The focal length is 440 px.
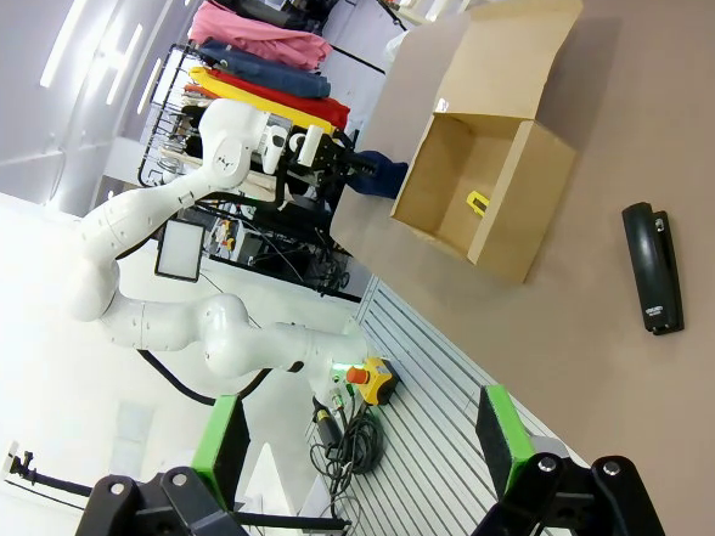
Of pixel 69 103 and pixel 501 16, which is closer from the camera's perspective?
pixel 501 16

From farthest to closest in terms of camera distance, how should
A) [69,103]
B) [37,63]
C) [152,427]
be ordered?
[69,103] → [37,63] → [152,427]

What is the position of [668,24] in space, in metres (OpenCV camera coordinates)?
(0.369, -0.290, 0.370)

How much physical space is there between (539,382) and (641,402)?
0.134 m

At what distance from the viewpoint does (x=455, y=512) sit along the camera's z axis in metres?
0.664

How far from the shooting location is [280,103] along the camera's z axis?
6.290ft

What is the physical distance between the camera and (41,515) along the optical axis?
40.01 inches

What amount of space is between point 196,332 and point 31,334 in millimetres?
1052

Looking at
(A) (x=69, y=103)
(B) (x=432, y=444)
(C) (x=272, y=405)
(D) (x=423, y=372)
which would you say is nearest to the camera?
(B) (x=432, y=444)

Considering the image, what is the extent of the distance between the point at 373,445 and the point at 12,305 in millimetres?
1522

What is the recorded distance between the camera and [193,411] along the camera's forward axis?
1.644 m

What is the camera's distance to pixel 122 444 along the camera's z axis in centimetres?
147.2

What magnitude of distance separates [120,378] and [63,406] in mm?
273

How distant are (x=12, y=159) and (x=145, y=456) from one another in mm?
2423

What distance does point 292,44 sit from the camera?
1.965 m

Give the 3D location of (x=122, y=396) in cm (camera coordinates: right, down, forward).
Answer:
(-93.2, 50.9, 152.3)

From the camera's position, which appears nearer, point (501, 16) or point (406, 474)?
point (501, 16)

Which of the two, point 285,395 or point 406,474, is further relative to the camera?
point 285,395

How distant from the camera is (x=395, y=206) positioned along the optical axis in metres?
0.687

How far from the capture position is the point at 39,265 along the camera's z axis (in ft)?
4.901

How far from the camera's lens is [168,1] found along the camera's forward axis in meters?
5.102

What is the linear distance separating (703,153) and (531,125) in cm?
19.5

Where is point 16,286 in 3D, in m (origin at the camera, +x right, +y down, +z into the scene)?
(-1.396, 0.071, 1.419)
